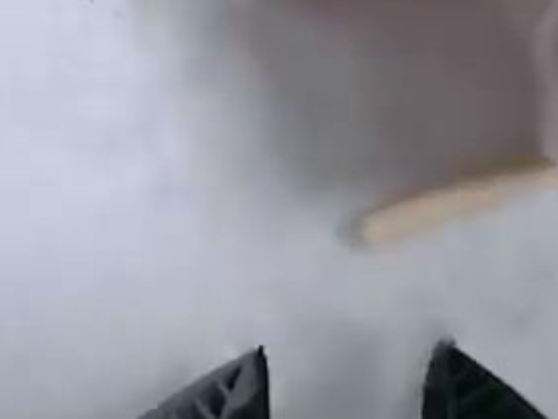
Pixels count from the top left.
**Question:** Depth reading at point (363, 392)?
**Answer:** ~14.3 centimeters

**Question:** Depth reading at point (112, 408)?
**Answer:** ~15.3 centimeters

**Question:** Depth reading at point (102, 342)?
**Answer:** ~15.3 centimeters

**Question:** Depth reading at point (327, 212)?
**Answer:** ~14.9 centimeters

